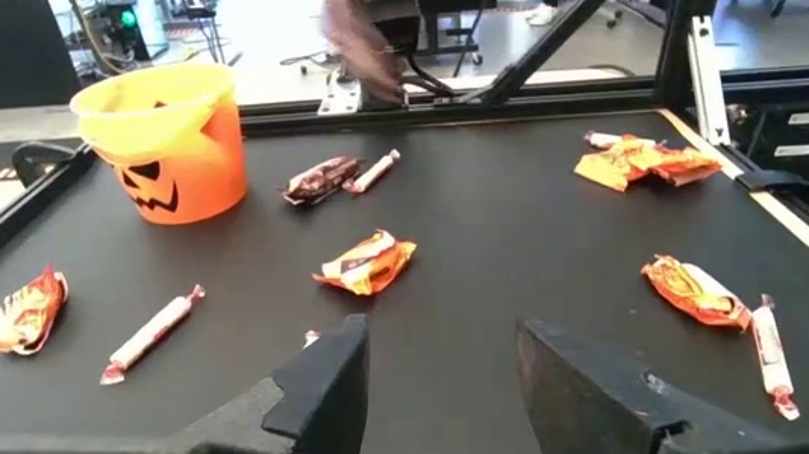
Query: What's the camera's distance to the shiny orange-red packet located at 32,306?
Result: Roughly 35.7 cm.
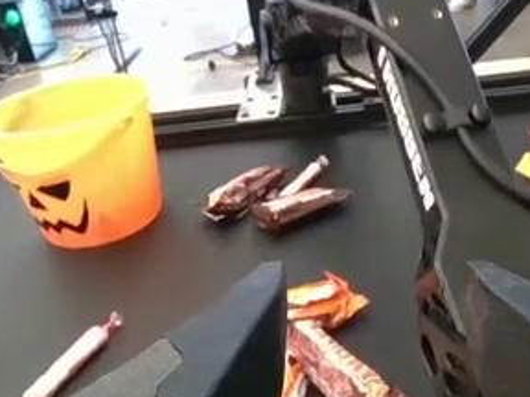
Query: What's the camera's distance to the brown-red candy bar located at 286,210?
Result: Roughly 50.3 cm.
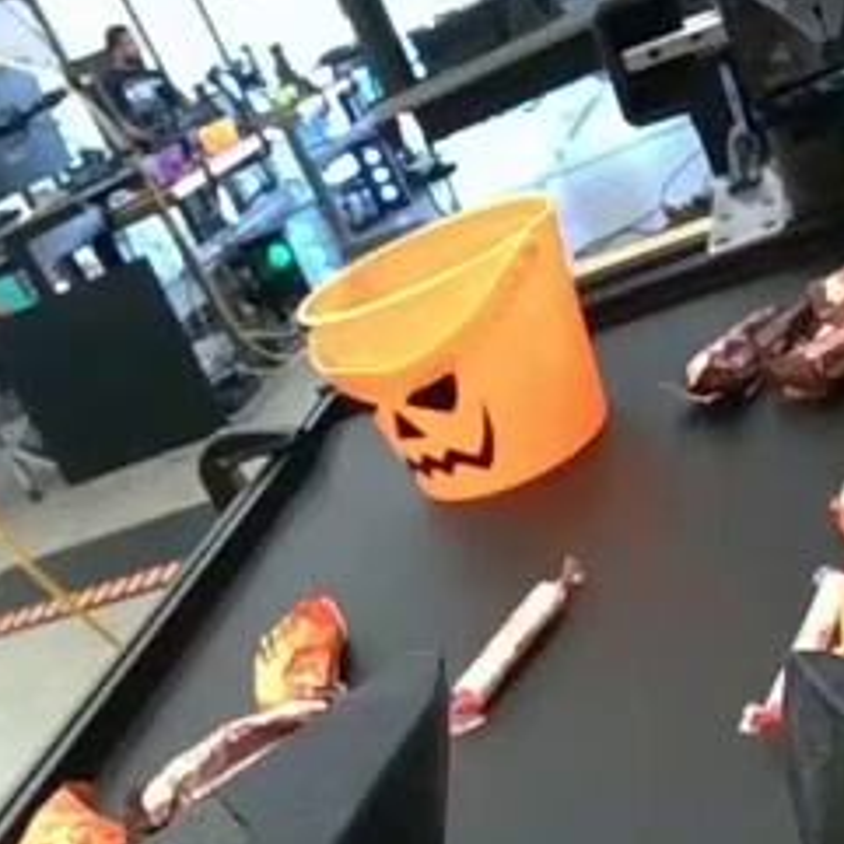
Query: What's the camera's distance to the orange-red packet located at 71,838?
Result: Roughly 42.2 cm.
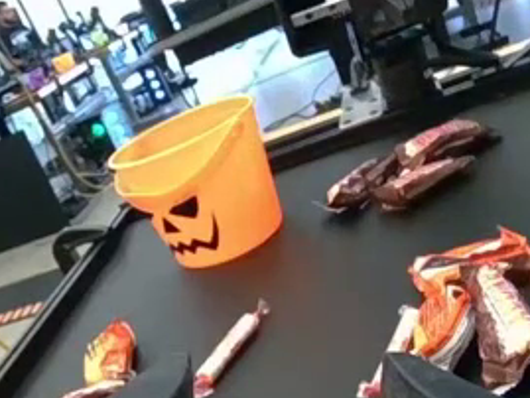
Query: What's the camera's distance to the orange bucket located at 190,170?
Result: Roughly 53.3 cm.
